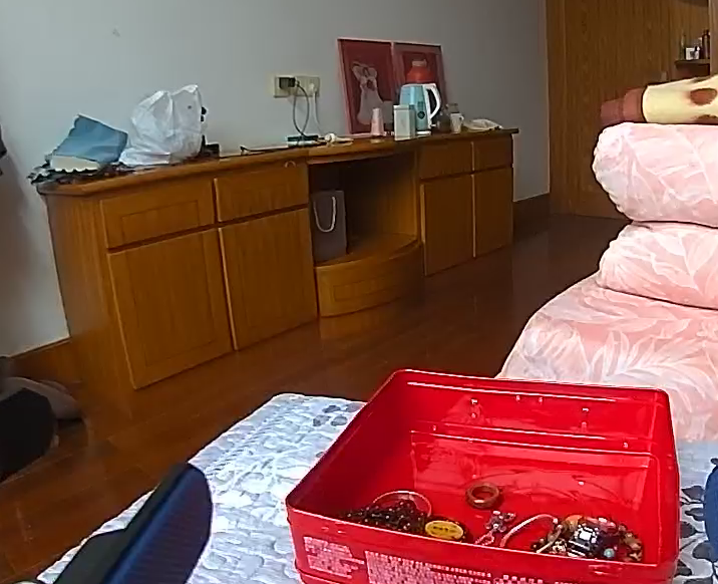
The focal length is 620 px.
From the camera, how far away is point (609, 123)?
107.2cm

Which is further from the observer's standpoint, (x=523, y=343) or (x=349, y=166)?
(x=349, y=166)

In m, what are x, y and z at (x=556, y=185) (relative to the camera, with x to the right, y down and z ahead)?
(1.416, -0.781, 4.269)

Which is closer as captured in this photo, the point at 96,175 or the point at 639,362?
the point at 639,362

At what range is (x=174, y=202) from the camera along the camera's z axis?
1748mm

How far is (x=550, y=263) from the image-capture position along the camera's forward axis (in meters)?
2.947

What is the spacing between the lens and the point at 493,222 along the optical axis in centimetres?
303.9

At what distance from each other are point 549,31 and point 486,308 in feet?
8.891

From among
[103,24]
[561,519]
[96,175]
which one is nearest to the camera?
[561,519]

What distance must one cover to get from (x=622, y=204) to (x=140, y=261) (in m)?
1.288

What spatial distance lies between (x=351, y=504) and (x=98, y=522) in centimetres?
105.0

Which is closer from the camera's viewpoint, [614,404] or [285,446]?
[614,404]

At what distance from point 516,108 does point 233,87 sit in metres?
2.231

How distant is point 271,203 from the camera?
6.573 feet

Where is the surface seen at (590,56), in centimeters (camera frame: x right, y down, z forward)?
(156.2, -165.1, 385.1)

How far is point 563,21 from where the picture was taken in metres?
3.933

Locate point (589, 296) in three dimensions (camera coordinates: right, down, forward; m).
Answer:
(0.415, 0.008, 1.064)

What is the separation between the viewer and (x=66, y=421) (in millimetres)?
1714

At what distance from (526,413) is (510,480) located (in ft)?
0.220

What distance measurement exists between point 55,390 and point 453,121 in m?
2.051

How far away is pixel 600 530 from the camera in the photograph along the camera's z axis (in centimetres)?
37.8

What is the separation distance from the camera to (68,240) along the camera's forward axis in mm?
1786

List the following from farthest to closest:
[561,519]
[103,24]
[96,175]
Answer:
[103,24] → [96,175] → [561,519]
